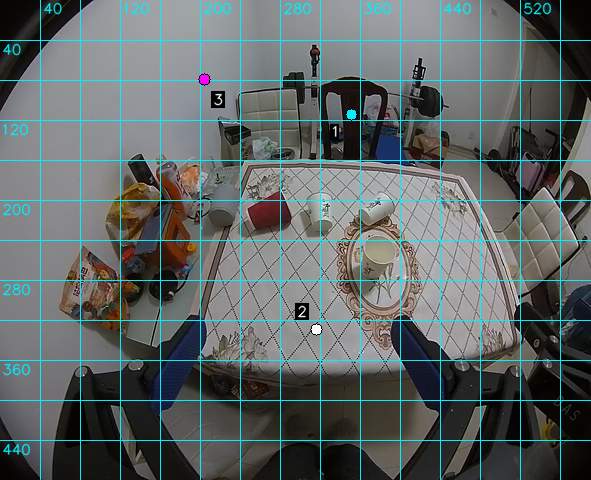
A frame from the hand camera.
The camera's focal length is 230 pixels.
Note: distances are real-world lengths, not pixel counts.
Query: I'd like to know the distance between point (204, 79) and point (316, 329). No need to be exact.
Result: 116 cm.
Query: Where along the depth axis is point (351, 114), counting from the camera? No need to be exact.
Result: 117 cm.
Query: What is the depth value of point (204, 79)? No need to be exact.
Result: 80 cm.
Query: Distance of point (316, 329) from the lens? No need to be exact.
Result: 46 cm.
